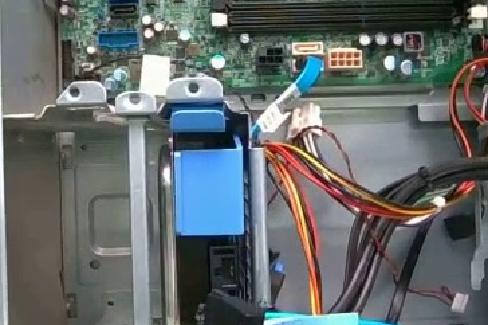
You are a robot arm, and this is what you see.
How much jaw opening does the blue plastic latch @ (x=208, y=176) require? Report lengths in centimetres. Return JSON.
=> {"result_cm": 2.1}
